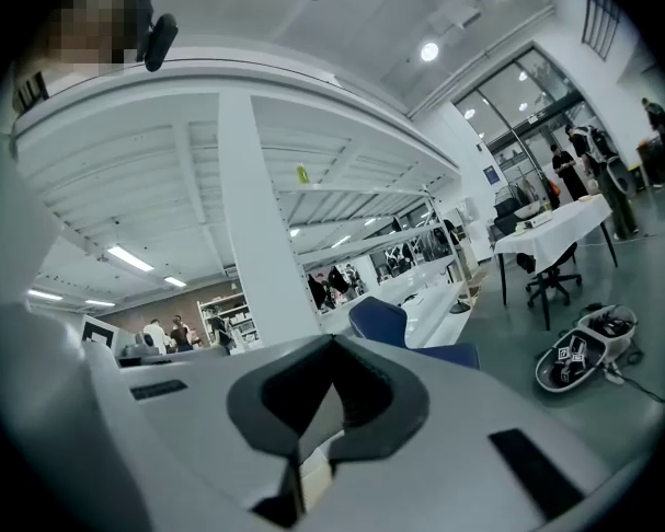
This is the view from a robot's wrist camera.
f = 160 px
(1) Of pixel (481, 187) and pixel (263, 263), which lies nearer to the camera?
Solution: pixel (263, 263)
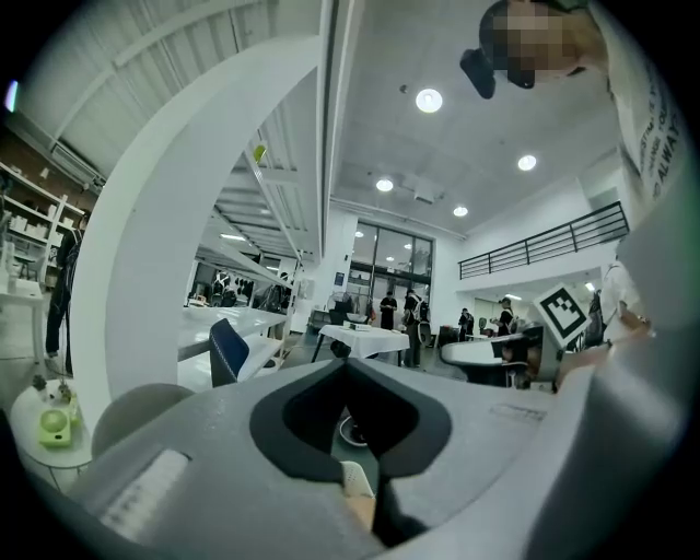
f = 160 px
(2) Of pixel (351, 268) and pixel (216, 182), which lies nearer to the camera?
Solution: pixel (216, 182)
